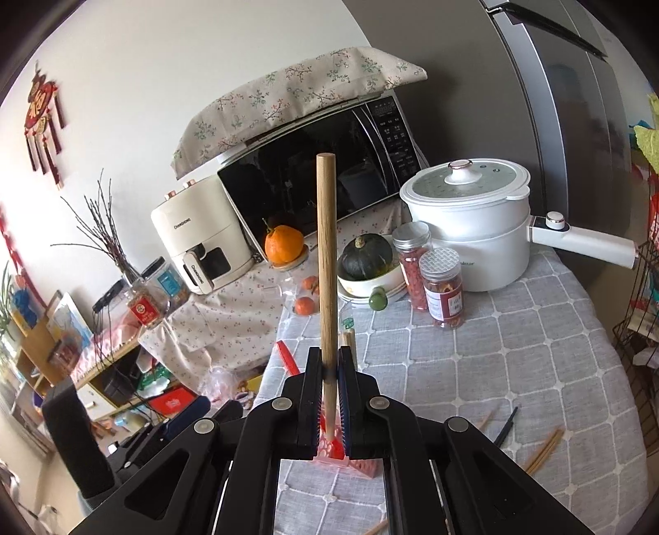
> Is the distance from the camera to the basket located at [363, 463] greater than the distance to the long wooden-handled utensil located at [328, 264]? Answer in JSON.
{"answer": true}
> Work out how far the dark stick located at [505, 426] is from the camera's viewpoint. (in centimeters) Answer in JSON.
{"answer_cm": 21.0}
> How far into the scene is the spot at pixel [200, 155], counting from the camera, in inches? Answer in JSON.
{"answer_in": 15.8}
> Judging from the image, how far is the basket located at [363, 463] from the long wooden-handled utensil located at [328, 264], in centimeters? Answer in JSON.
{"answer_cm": 23.0}
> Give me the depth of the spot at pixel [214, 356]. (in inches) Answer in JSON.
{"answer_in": 27.4}
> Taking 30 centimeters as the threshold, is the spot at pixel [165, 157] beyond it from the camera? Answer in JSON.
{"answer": true}
